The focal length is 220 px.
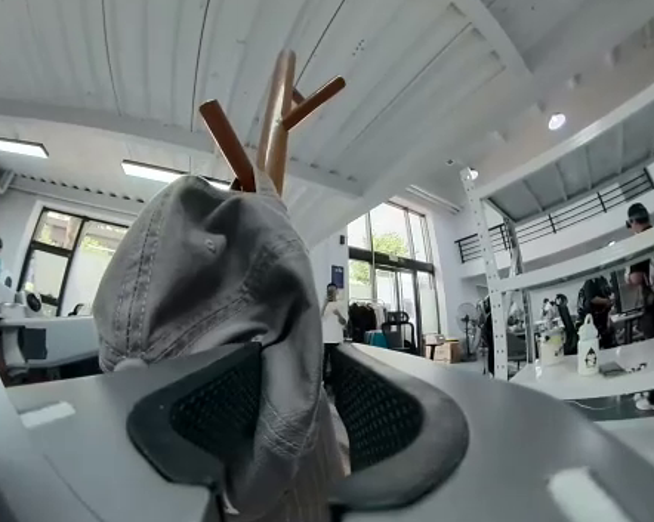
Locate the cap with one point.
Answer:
[210, 293]

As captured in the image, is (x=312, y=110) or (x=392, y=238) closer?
(x=312, y=110)

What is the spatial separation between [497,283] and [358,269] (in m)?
4.01

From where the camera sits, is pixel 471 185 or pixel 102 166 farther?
pixel 102 166

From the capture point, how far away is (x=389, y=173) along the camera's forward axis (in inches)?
84.31

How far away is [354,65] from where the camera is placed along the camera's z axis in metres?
1.21

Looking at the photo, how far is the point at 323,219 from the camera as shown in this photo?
311.0cm

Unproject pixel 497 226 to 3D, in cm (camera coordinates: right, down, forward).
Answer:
(439.1, -76.7, 509.2)

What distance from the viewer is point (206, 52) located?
3.203 feet

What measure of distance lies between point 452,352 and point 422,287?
184.2 centimetres

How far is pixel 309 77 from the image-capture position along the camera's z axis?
1278 millimetres

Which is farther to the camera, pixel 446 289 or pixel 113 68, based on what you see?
pixel 446 289

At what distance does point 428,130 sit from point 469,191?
3.671 feet

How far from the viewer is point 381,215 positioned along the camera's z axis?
222.83 inches

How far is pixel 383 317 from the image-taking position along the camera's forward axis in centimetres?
426.0

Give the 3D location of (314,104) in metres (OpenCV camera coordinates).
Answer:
(-0.010, -0.182, 0.224)

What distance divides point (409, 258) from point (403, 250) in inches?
10.63

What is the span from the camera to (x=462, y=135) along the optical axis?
60.10 inches
